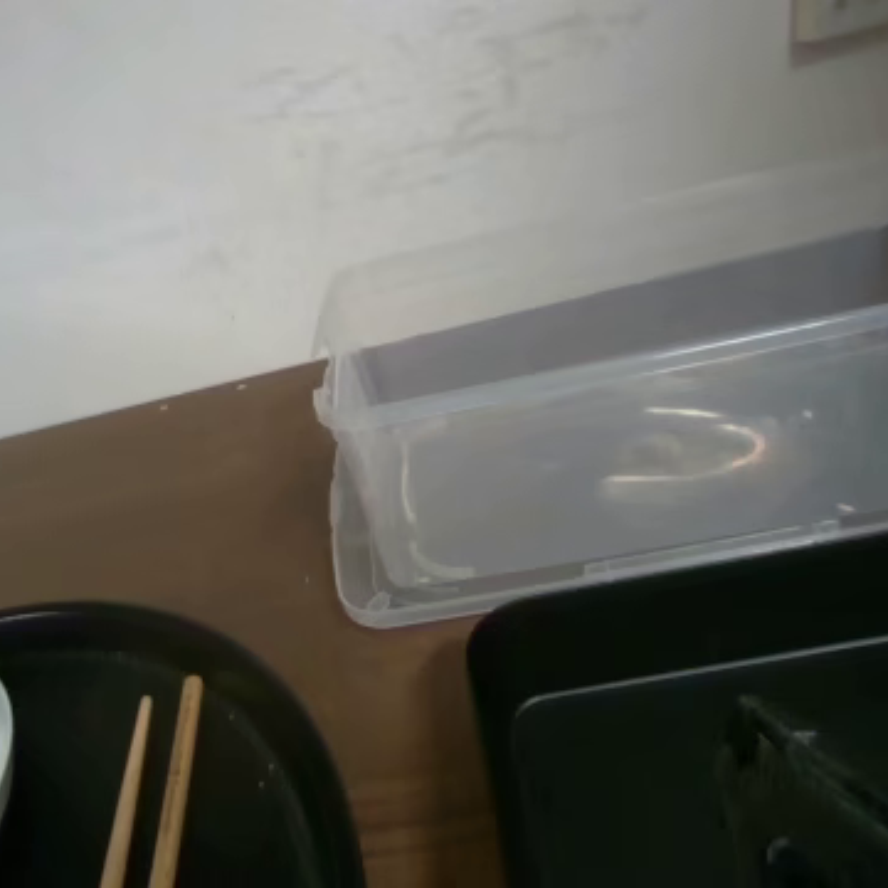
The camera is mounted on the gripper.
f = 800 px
Prompt: What is the fingertip distance to the round black tray near x=82, y=654 (centimetres)?
Response: 31.6 cm

